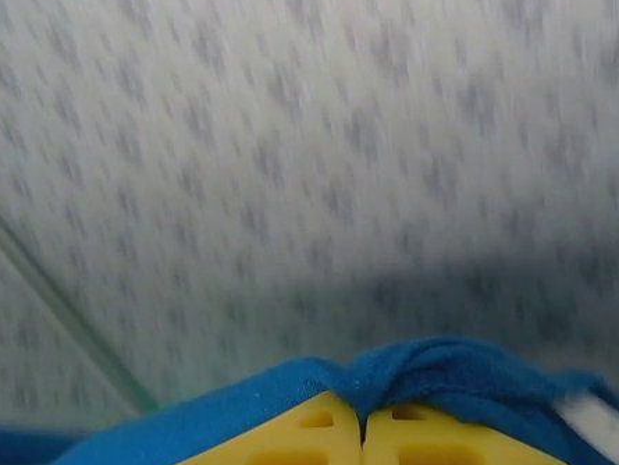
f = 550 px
1. Along the viewing direction, how far away is the surface at (x=145, y=352)? Reply in plain English.
The distance between the lens and the surface at (x=145, y=352) is 0.917 m.
2. How far back from the lens is the surface at (x=232, y=45)? Reply in plain English.
The scene depth at the surface at (x=232, y=45) is 0.519 m.
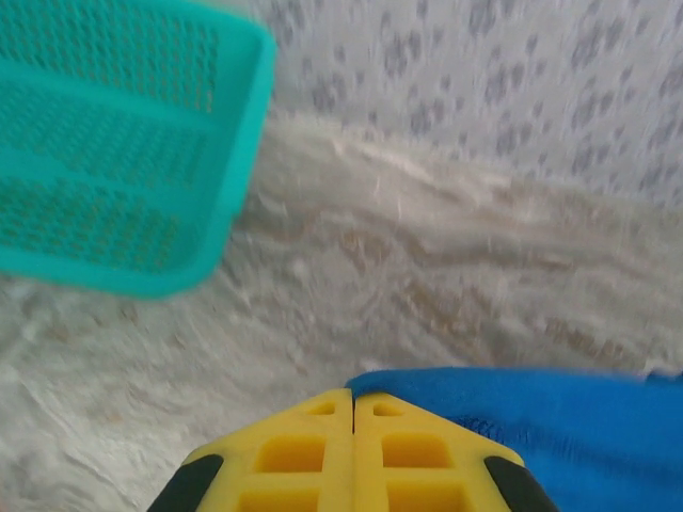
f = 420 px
3. Along the viewing direction, how far away is the surface at (x=231, y=365)? Reply in plain English.
The distance between the lens and the surface at (x=231, y=365) is 0.315 m.
4. How far back from the lens is the surface at (x=105, y=182)? Reply in plain English.
The scene depth at the surface at (x=105, y=182) is 0.351 m.
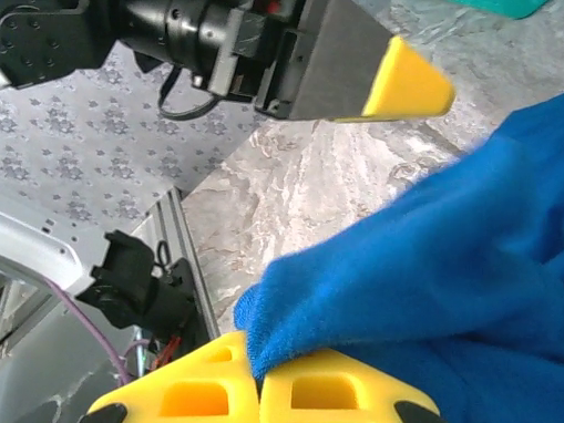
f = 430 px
5. Along the viewing direction, how far away is the surface at (x=78, y=83)? Reply in plain English.
The distance between the lens and the surface at (x=78, y=83) is 0.648 m.
6. How far back from the lens is the surface at (x=293, y=213)? Reply in plain English.
The scene depth at the surface at (x=293, y=213) is 0.545 m.
